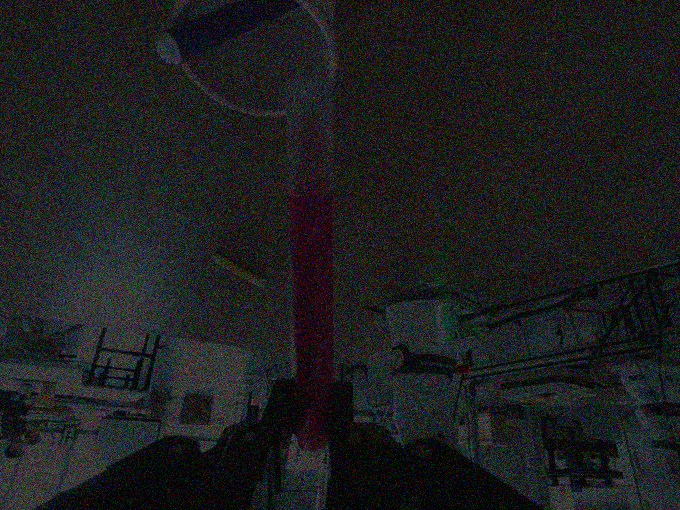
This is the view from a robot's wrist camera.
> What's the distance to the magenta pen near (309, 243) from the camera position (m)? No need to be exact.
0.13 metres
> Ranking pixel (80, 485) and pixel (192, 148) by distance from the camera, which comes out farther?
Pixel (192, 148)
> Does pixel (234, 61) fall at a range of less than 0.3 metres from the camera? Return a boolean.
True
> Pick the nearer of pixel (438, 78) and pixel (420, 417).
Pixel (438, 78)
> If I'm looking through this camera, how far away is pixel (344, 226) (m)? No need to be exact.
0.59 metres
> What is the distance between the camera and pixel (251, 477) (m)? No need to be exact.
0.09 metres
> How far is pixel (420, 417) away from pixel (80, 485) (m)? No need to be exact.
0.73 metres
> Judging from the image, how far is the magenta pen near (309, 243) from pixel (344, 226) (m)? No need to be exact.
0.46 metres
